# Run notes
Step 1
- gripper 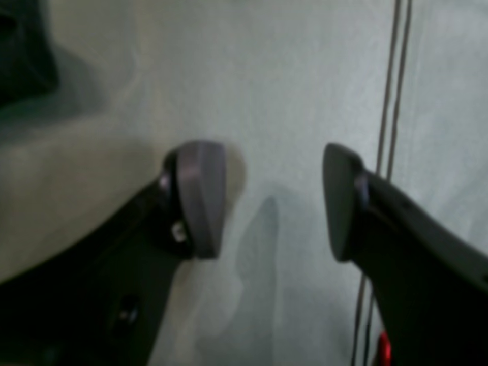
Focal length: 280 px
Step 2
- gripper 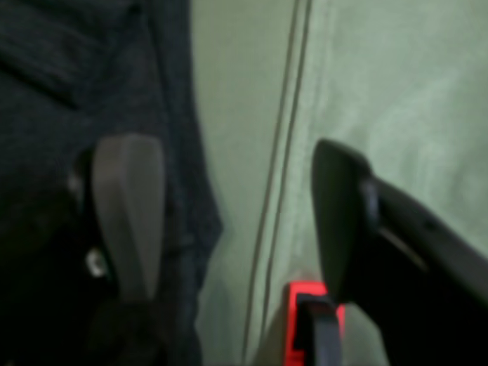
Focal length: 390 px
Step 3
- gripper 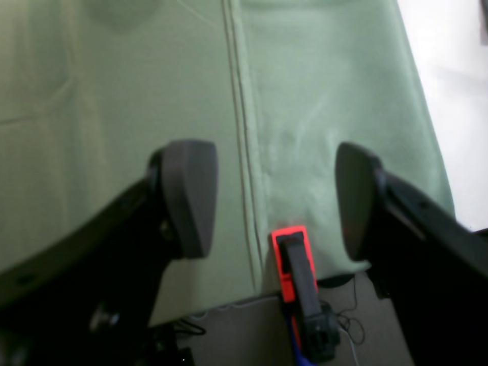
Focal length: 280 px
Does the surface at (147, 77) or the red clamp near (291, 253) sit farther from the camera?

the surface at (147, 77)

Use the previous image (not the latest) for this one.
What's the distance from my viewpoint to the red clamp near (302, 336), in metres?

0.182 m

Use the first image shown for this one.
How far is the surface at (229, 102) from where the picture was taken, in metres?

0.147 m

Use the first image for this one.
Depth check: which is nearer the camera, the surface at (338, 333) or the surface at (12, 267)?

the surface at (12, 267)

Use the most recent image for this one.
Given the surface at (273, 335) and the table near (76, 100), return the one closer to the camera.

the table near (76, 100)

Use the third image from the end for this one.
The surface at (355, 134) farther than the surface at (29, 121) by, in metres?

0.021 m

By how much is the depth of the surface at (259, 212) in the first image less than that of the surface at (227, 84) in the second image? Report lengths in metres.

0.043 m

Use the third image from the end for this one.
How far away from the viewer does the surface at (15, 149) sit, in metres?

0.138 m

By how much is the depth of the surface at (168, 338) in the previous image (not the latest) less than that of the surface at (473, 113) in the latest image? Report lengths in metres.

0.069 m

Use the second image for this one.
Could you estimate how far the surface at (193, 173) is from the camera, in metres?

0.195 m

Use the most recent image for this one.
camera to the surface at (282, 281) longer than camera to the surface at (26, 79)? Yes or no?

no

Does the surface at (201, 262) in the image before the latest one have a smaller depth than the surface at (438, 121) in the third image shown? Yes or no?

yes

